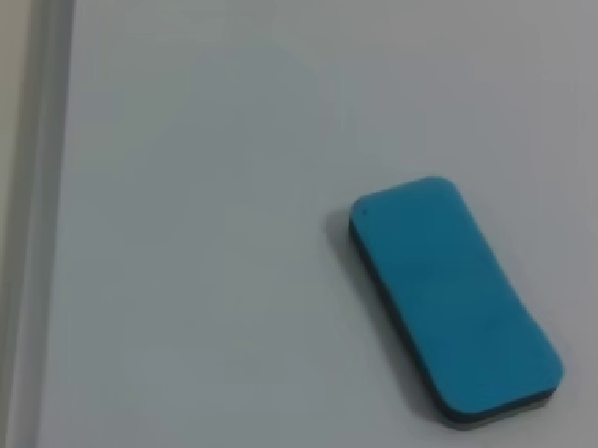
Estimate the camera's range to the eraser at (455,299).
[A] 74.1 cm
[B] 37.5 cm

B

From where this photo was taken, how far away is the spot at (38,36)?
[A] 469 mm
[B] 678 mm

A

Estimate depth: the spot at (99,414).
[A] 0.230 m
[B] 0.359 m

B

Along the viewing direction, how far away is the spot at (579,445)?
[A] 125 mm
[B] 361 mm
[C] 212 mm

B

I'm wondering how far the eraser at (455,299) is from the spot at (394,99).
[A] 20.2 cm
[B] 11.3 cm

B

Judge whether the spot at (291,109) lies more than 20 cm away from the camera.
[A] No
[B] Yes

B

